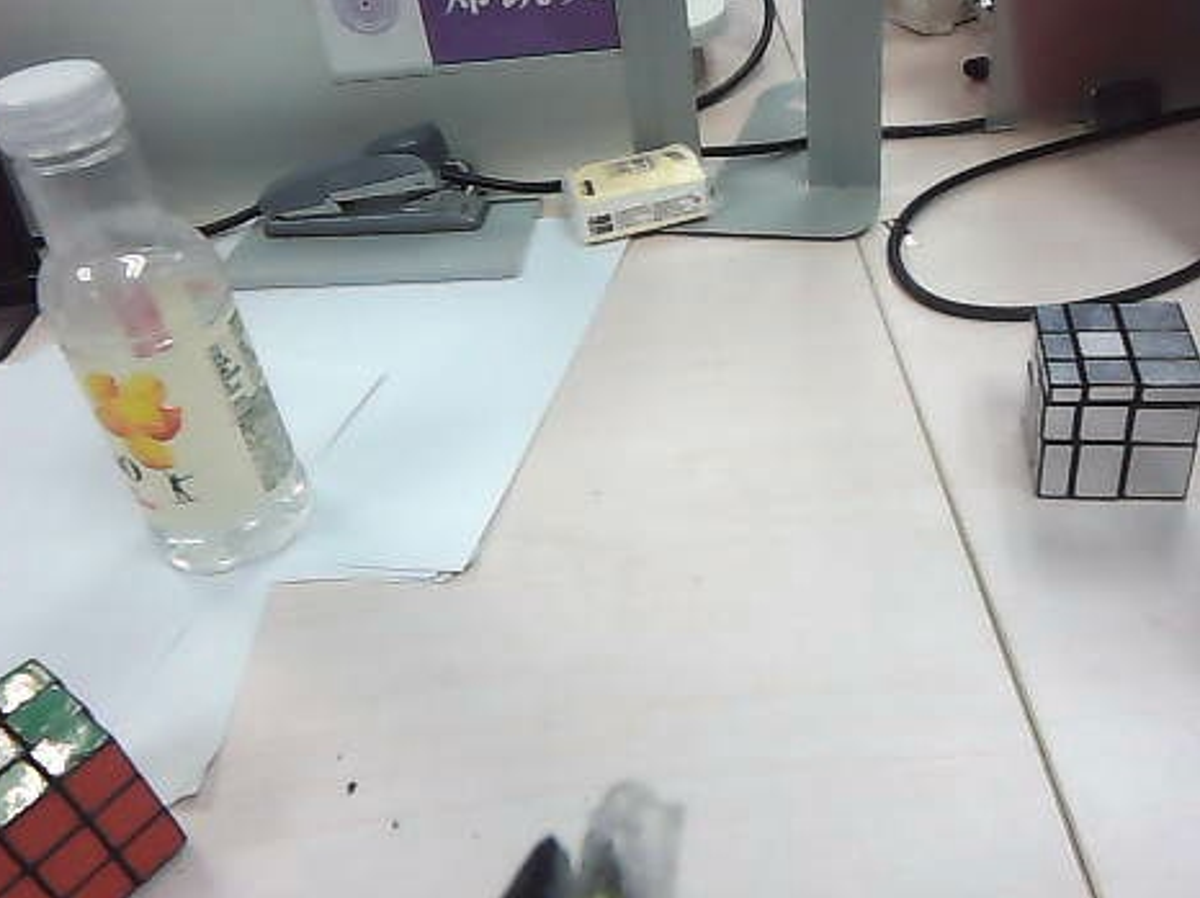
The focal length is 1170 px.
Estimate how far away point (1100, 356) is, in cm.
45.6
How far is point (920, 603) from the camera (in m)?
0.438
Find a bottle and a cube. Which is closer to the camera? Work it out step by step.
Bottle: pixel (137, 304), depth ≈ 42.2 cm
Cube: pixel (16, 806), depth ≈ 33.4 cm
Comparison: 33.4 < 42.2
Closer to the camera: cube
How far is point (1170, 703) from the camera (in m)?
0.393
